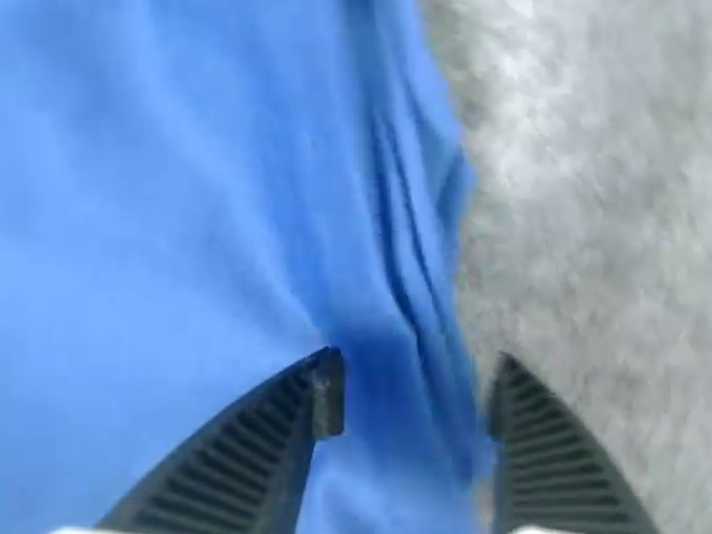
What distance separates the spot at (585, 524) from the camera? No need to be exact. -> Roughly 8 centimetres.
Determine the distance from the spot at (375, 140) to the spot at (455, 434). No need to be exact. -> Roughly 8 centimetres.
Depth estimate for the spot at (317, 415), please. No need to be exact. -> Roughly 12 centimetres.
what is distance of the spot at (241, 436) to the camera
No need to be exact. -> Roughly 10 centimetres.
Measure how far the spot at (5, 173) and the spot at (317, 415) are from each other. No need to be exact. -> Roughly 9 centimetres.
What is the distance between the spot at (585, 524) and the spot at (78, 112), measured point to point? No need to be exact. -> Roughly 13 centimetres.
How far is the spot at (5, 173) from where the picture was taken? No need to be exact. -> Roughly 13 centimetres.
